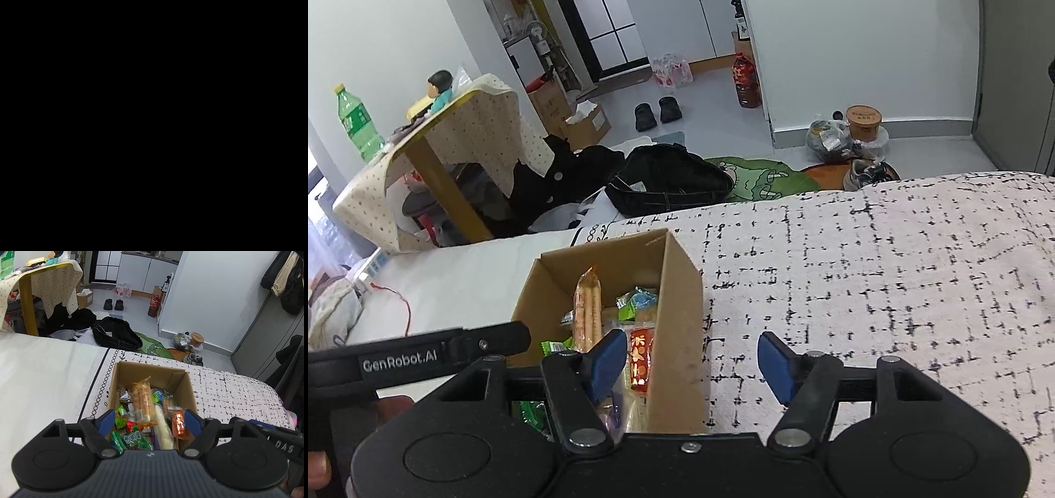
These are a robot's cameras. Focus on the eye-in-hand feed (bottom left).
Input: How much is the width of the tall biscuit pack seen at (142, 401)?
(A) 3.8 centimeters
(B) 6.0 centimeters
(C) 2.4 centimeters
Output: A
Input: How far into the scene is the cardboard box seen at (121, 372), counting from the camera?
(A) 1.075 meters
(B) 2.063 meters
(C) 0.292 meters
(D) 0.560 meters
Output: C
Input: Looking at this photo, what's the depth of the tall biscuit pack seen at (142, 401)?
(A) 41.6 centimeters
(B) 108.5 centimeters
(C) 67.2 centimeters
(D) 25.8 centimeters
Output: D
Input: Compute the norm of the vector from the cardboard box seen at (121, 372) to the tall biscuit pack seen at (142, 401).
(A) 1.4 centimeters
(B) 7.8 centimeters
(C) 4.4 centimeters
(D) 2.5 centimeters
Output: B
